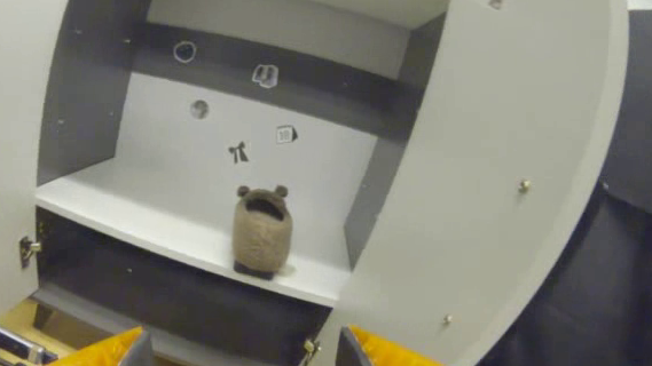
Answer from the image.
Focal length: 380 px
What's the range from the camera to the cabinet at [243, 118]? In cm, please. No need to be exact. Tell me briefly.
Somewhere near 67 centimeters.
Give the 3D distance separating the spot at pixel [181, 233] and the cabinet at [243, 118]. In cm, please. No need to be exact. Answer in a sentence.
That's roughly 30 centimeters.
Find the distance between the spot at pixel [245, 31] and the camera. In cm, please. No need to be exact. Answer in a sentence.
The spot at pixel [245, 31] sits about 63 centimeters away.
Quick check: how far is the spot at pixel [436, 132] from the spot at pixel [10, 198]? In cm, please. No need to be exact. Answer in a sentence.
That's roughly 52 centimeters.
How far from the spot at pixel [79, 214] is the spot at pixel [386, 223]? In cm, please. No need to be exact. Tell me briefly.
Around 40 centimeters, point to point.
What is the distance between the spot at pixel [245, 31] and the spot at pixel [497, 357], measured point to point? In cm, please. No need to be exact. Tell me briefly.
Somewhere around 136 centimeters.
